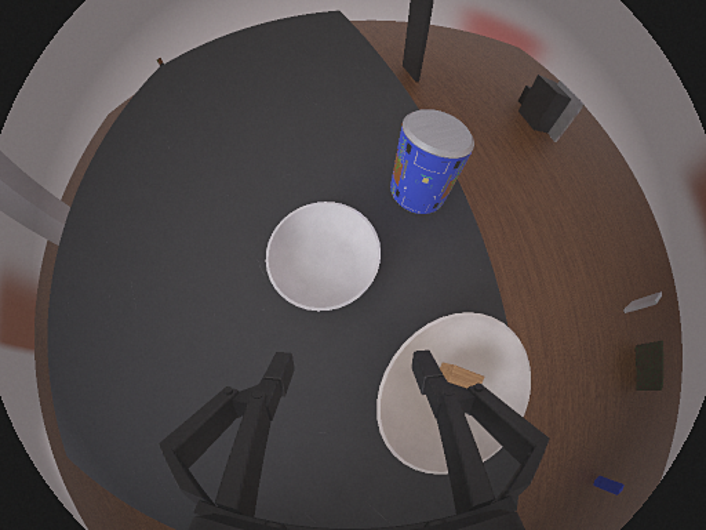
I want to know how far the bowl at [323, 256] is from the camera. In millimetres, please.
262 millimetres
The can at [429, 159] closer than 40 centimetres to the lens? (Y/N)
Y
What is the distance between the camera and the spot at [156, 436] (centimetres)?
18.6 centimetres
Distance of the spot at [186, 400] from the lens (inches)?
8.2 inches
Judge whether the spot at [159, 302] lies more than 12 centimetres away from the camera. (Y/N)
Y
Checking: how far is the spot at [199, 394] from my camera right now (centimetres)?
21.3 centimetres
